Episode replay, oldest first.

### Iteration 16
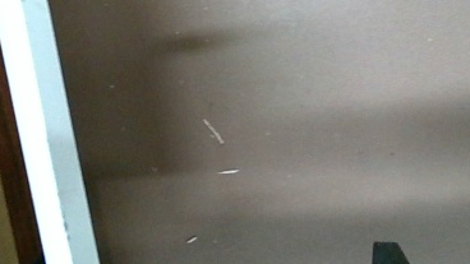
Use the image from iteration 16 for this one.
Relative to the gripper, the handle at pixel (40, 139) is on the left.

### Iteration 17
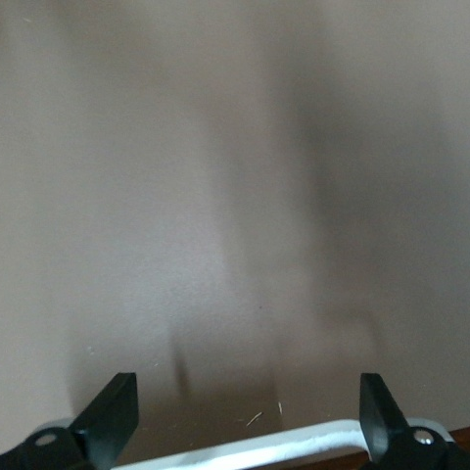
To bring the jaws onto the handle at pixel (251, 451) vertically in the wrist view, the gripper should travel 3.9cm down.

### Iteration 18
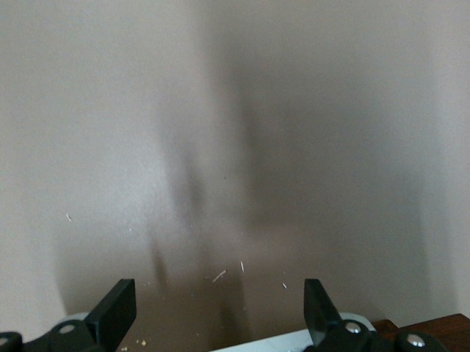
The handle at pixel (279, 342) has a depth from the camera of 25.2cm.
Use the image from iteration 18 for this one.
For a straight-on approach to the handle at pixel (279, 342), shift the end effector 4.8cm to the right and 9.1cm down.
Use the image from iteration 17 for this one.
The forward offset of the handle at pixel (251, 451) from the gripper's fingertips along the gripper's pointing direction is 0.9cm.
